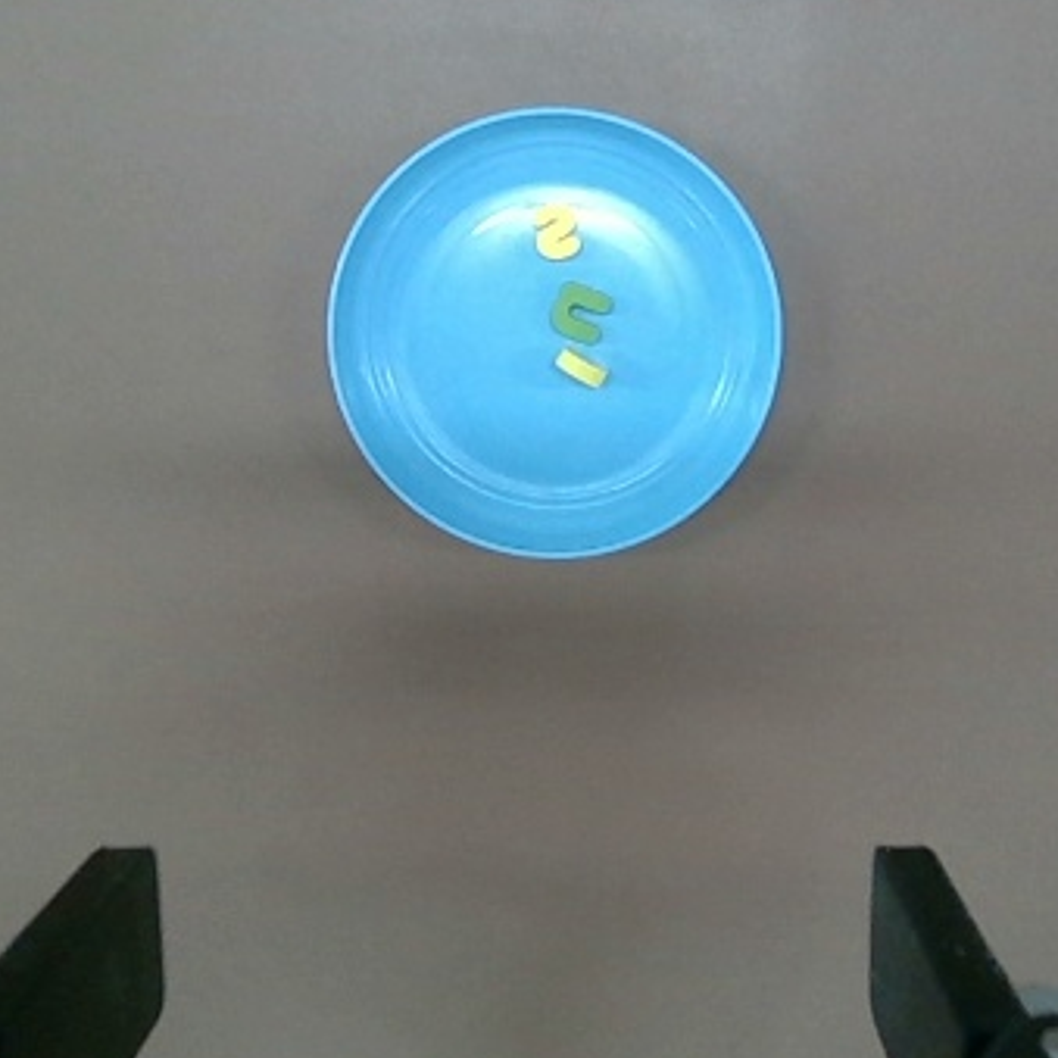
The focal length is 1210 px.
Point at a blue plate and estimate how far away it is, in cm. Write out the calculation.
Position in the image: (557, 294)
Endpoints: (329, 333), (781, 333)
Apparent size = 781 - 329 = 452 px
Physical size ≈ 19.7 cm
Depth = focal length · physical size / apparent size = 1210 · 19.7 / 452 = 52.7 cm
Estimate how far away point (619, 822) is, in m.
0.593
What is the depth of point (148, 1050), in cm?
61.4
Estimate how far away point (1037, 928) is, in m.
0.605
